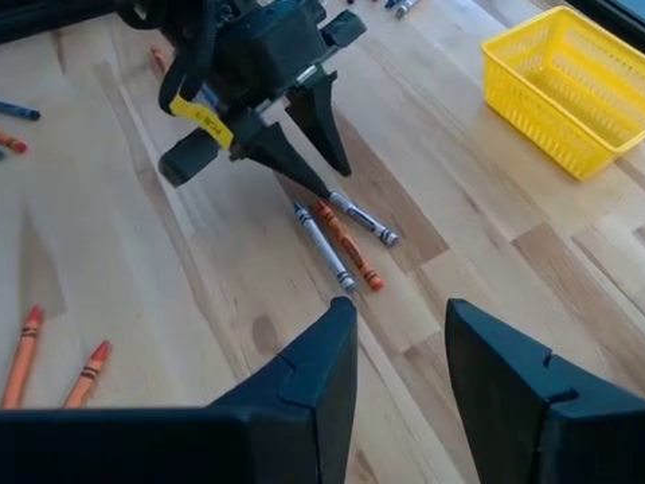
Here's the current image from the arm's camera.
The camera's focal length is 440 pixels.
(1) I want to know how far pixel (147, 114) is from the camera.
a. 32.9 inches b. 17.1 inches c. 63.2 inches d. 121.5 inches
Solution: b.
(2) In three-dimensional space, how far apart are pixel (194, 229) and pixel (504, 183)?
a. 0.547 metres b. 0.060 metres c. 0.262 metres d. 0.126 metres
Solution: c.
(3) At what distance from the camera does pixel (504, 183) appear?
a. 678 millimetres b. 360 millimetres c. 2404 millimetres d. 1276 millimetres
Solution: b.
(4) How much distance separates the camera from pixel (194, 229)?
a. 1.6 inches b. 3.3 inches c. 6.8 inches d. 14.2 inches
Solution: d.
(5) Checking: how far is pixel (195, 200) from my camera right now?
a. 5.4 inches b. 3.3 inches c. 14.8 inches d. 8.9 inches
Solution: c.
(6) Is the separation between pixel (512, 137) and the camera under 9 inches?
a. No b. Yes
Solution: a.
